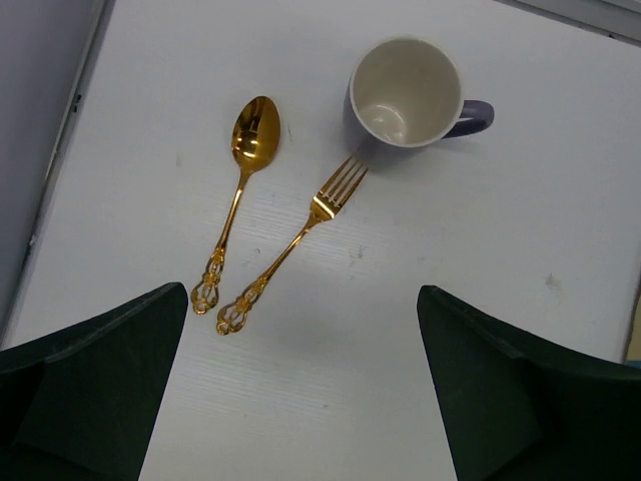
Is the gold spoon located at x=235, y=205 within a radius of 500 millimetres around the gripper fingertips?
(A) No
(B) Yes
B
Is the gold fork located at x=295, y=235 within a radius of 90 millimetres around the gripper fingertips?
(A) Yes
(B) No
B
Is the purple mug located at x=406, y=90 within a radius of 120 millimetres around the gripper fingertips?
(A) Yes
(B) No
B
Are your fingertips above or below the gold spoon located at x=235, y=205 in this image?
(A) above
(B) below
B
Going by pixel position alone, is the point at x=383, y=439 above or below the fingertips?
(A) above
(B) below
B
